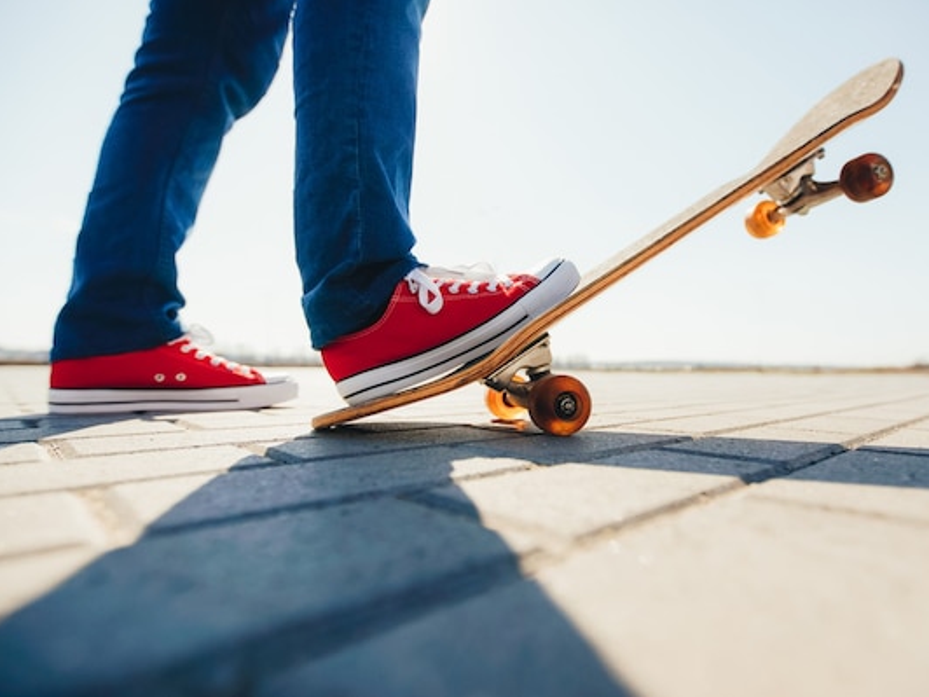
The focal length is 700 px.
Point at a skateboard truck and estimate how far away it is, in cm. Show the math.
Pixel: (818, 193)
Endpoints: (744, 220), (891, 165)
Apparent size = sqrt((891 - 744)^2 + (220 - 165)^2) = 157 px
Actual size ≈ 17.0 cm
Distance from the camera = focal length * actual size / apparent size = 700 * 17.0 / 157 = 75.8 cm
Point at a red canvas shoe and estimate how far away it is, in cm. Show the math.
Pixel: (442, 325)
Endpoints: (330, 374), (575, 268)
Apparent size = sqrt((575 - 330)^2 + (374 - 268)^2) = 267 px
Actual size ≈ 24.9 cm
Distance from the camera = focal length * actual size / apparent size = 700 * 24.9 / 267 = 65.3 cm
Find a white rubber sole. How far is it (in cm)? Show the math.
Pixel: (172, 399)
Endpoints: (49, 404), (299, 392)
Apparent size = sqrt((299 - 49)^2 + (404 - 392)^2) = 250 px
Actual size ≈ 31.1 cm
Distance from the camera = focal length * actual size / apparent size = 700 * 31.1 / 250 = 87.1 cm
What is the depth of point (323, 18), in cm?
63.1
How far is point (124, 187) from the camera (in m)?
0.81
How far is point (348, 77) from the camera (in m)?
0.62
